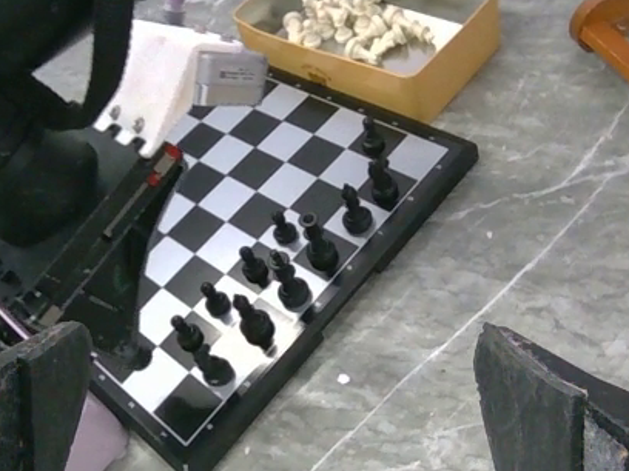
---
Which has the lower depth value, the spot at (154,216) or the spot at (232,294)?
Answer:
the spot at (154,216)
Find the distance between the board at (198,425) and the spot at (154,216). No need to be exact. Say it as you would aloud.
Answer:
one hundred thirty-three millimetres
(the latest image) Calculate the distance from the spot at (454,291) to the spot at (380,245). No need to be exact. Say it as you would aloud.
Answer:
fifty-four millimetres
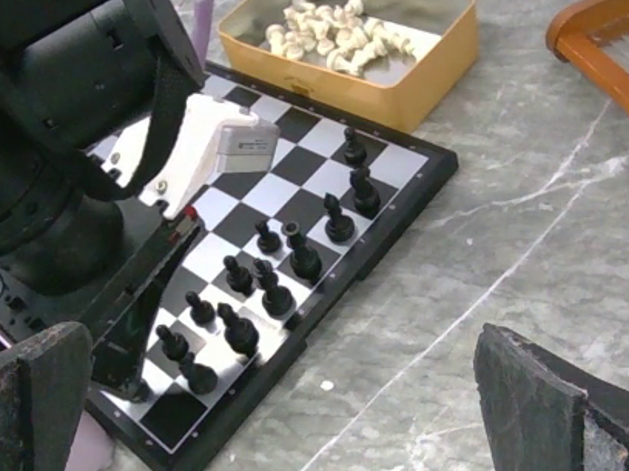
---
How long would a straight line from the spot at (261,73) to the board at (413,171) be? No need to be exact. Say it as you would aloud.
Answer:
one hundred seventy-five millimetres
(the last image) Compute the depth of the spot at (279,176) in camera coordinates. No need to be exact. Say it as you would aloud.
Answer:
four hundred eighty-five millimetres
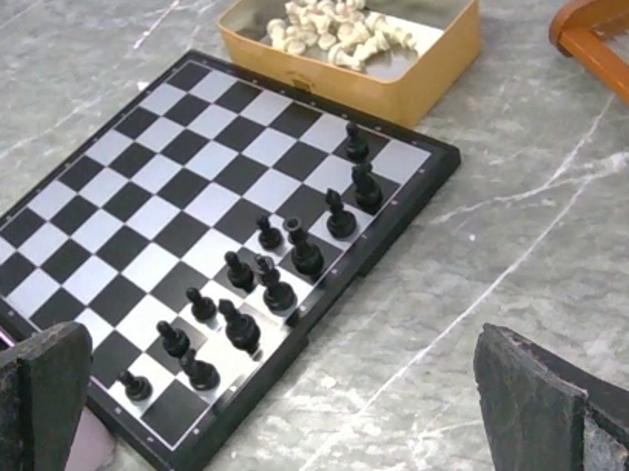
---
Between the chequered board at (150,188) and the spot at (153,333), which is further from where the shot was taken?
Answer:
the chequered board at (150,188)
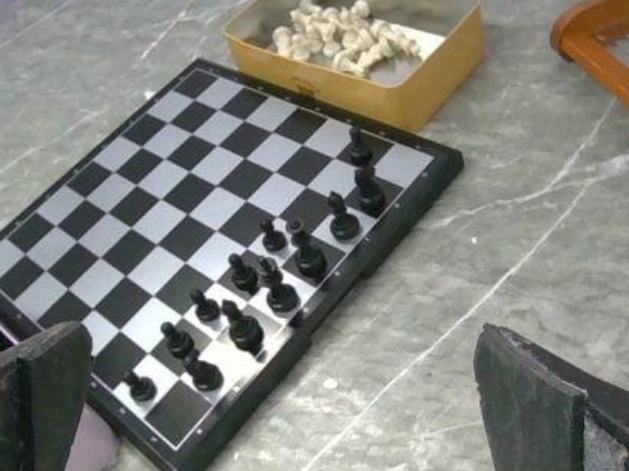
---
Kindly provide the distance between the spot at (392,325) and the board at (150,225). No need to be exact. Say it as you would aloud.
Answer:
one hundred ninety-nine millimetres
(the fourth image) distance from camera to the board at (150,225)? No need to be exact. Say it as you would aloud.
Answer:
four hundred ninety-three millimetres
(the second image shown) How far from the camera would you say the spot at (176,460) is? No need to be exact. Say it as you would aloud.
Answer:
three hundred sixty-seven millimetres
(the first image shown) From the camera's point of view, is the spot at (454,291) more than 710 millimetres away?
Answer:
no
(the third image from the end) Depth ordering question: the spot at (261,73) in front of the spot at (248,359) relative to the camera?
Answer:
no
